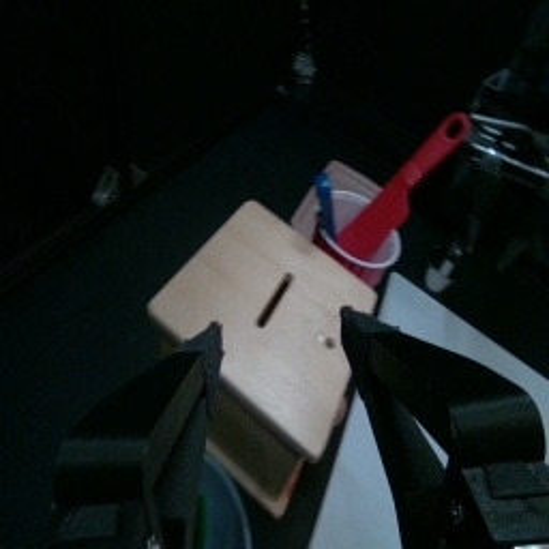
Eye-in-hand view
> What distance is the spot at 153,170 from the camera at (cm)? Round it.
52
> How far is the wooden box at 269,324 from where the picture was taken (cm)? Round it.
27
> Estimate the camera's range to the spot at 256,181. Use cm. Round it.
57
> please estimate depth for the spot at 444,391
Use cm. Round it.
8
> Can you estimate how far the spot at 303,39 is from the wooden box at 269,324 (cm)? Round it.
72
> In this photo, does the spot at 183,399 lie less than 5 cm from the point the shot was taken from? Reply YES or NO.
NO
